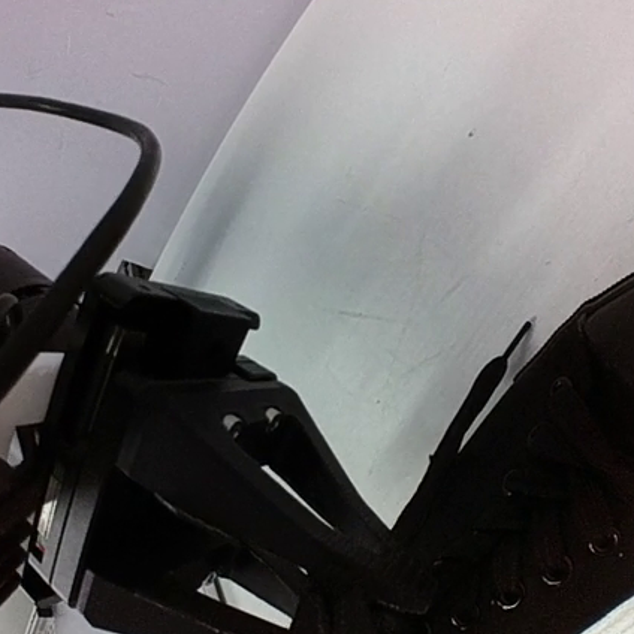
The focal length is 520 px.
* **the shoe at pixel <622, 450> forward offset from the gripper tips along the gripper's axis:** 3.7 cm
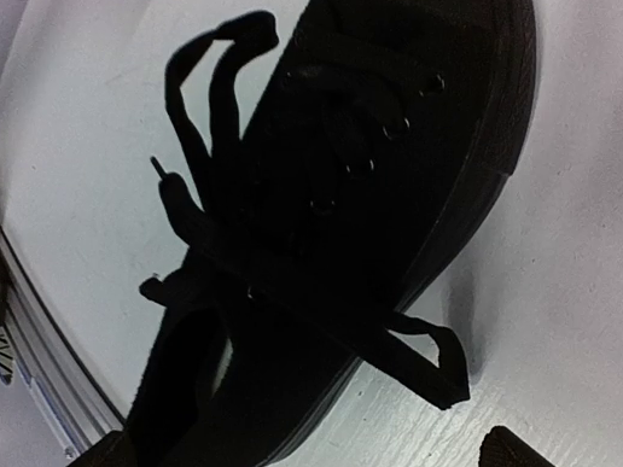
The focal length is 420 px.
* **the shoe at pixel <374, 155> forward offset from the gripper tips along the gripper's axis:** 5.8 cm
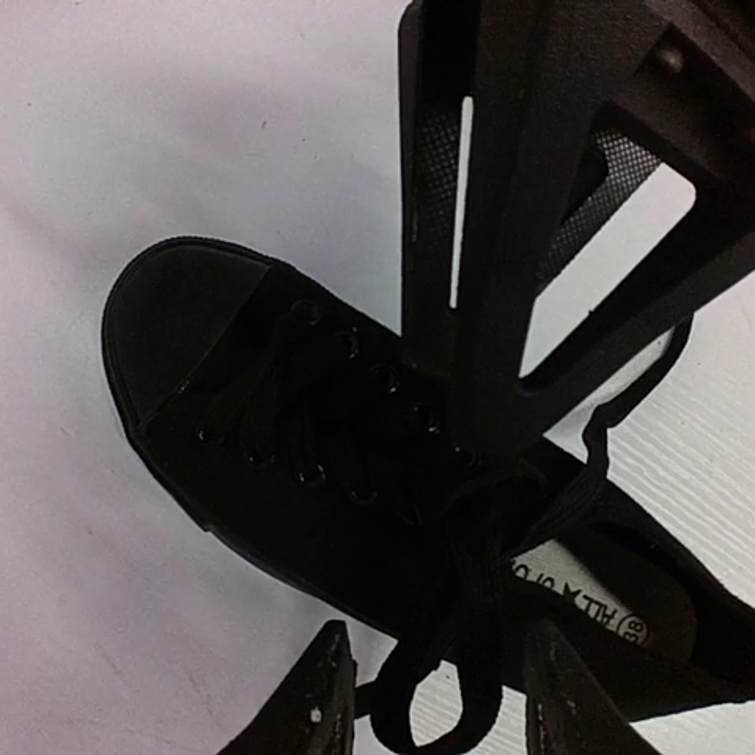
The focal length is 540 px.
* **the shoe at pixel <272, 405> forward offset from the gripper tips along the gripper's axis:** 6.6 cm
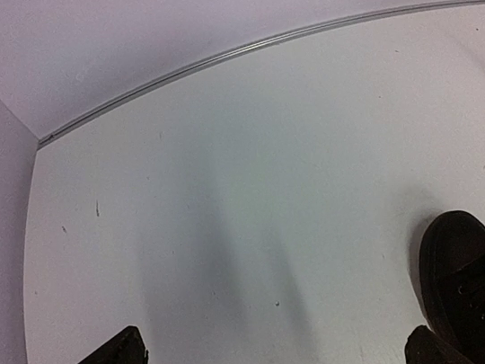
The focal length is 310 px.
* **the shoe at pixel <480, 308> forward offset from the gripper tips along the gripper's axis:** 7.8 cm
